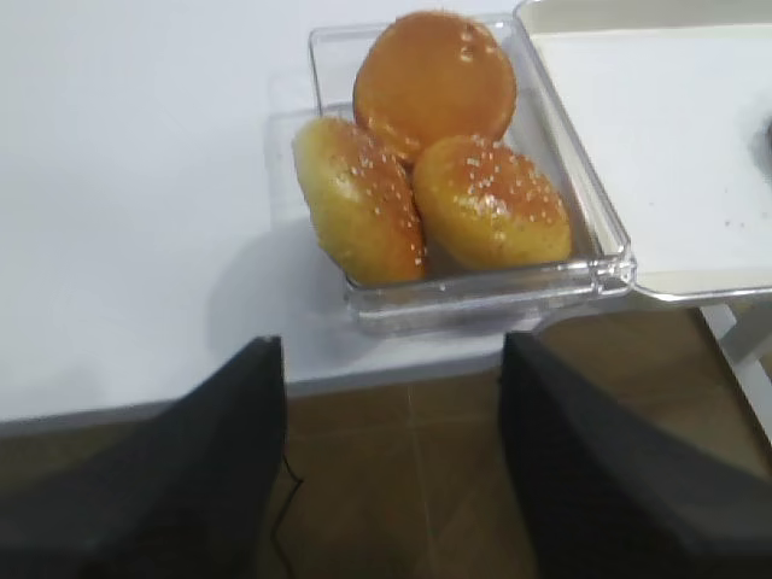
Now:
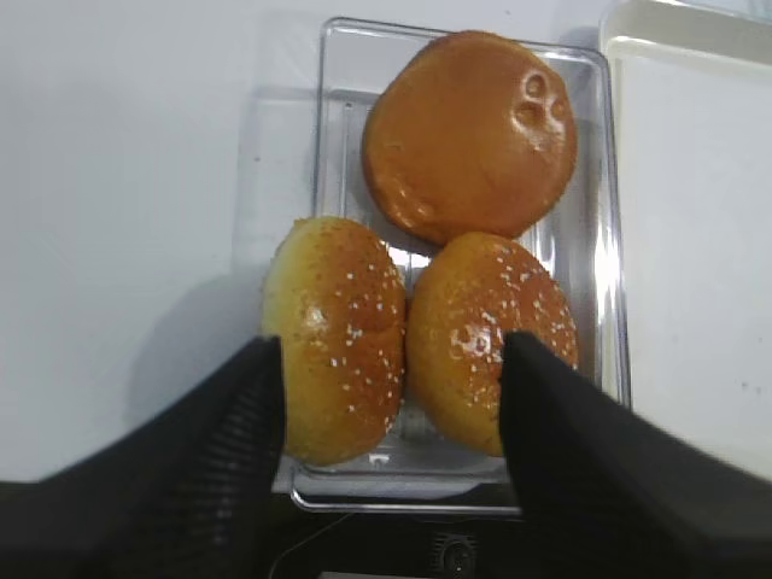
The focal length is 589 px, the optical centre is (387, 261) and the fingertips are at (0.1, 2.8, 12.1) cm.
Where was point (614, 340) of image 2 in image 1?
[595, 198]
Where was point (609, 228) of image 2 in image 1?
[566, 136]
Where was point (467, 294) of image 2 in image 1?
[452, 153]
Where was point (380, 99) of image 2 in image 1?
[359, 70]
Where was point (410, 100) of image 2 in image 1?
[381, 63]
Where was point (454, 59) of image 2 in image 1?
[406, 24]
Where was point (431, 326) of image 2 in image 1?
[430, 176]
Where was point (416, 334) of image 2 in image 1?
[421, 187]
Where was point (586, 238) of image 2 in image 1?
[550, 149]
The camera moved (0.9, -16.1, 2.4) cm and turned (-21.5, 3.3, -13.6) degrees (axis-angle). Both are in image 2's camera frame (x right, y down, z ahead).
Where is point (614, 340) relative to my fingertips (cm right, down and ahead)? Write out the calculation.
Match in image 1: (595, 198)
Lens distortion: small
With the camera's turn undone = (595, 198) rotated by (21.5, -3.3, 13.6) degrees = (614, 14)
Shift in y = 14 - 340 = -326 px
Pixels from centre = 14 - 261 = -247 px
Depth = (focal length * move down - pixels from centre * move ahead) / shift = (589 * (-16.1) - (-247) * 2.4) / (-326) = (-9482.9 - (-592.8)) / (-326) = -8890.1 / (-326) = 27.3 cm
Right of the camera = (x - centre x) * depth / focal length = (614 - 387) * 27.3 / 589 = 10.5 cm
Down from the camera = (y - centre y) * depth / focal length = (340 - 261) * 27.3 / 589 = 3.7 cm
Offset = (right, down, depth) - fingertips = (10.5, 3.7, 27.3) - (0.1, 2.8, 12.1) = (10.4, 0.9, 15.2) cm
If I closed now, would that point be between the fingertips? no
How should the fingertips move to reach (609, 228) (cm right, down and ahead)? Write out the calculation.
Match in image 1: (566, 136)
Lens distortion: small
With the camera's turn undone = (566, 136) rotated by (21.5, -3.3, 13.6) degrees = (610, -69)
Shift in y = -69 - 228 = -297 px
Pixels from centre = -69 - 261 = -330 px
Depth = (focal length * move down - pixels from centre * move ahead) / shift = (589 * (-16.1) - (-330) * 2.4) / (-297) = (-9482.9 - (-792)) / (-297) = -8690.9 / (-297) = 29.3 cm
Right of the camera = (x - centre x) * depth / focal length = (609 - 387) * 29.3 / 589 = 11.0 cm
Down from the camera = (y - centre y) * depth / focal length = (228 - 261) * 29.3 / 589 = -1.6 cm
Offset = (right, down, depth) - fingertips = (11.0, -1.6, 29.3) - (0.1, 2.8, 12.1) = (10.9, -4.4, 17.2) cm
If I closed now, would that point be between the fingertips? no
